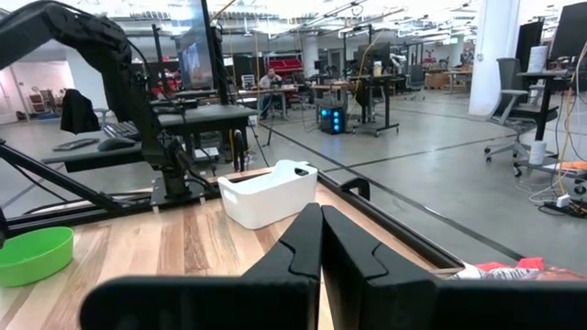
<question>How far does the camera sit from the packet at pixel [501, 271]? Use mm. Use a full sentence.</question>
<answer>The depth of the packet at pixel [501, 271] is 251 millimeters.</answer>
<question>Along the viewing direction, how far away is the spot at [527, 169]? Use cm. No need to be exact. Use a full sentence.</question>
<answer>The camera is separated from the spot at [527, 169] by 314 centimeters.</answer>
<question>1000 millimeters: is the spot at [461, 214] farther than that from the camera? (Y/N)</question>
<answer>Y.</answer>
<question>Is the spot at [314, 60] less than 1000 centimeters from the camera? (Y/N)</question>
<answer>Y.</answer>
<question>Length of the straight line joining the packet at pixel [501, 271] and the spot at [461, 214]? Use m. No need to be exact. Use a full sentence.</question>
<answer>The vector from the packet at pixel [501, 271] to the spot at [461, 214] has a length of 2.38 meters.</answer>
